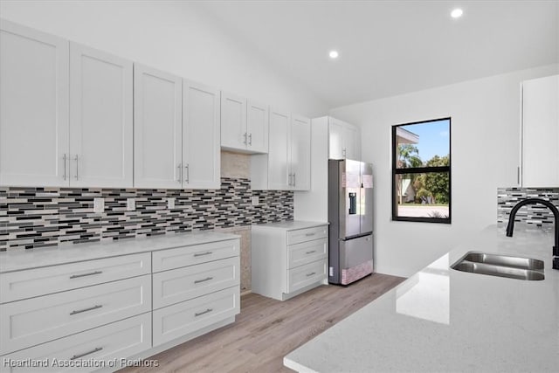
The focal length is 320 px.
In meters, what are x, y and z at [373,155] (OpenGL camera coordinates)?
(1.43, 0.48, -4.84)

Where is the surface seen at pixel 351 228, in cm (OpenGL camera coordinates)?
(95, -56, -420)

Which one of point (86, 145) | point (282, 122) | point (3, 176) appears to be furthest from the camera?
point (282, 122)

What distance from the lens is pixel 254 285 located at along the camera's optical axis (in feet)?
12.8

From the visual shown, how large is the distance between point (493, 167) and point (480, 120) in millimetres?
598

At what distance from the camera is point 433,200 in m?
4.43

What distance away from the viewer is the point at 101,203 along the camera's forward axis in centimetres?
260

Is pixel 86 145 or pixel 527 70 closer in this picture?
pixel 86 145

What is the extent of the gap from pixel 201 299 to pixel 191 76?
2.23m

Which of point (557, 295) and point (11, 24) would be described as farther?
point (11, 24)

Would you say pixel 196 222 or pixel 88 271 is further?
pixel 196 222

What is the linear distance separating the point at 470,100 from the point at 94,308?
453 centimetres

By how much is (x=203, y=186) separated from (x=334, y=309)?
190cm

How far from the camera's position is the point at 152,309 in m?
2.32

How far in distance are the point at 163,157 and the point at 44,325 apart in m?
1.39

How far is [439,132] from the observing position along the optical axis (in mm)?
4406

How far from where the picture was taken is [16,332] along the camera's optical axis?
1.74 meters

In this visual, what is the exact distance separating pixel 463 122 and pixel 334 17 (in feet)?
7.12

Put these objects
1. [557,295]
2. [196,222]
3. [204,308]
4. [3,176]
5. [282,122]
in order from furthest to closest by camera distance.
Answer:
[282,122]
[196,222]
[204,308]
[3,176]
[557,295]

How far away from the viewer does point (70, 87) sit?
2.15m

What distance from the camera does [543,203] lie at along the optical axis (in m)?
1.59

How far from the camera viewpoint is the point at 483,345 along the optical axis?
2.45 feet

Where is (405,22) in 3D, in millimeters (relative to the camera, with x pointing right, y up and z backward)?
(1274, 1658, -3203)
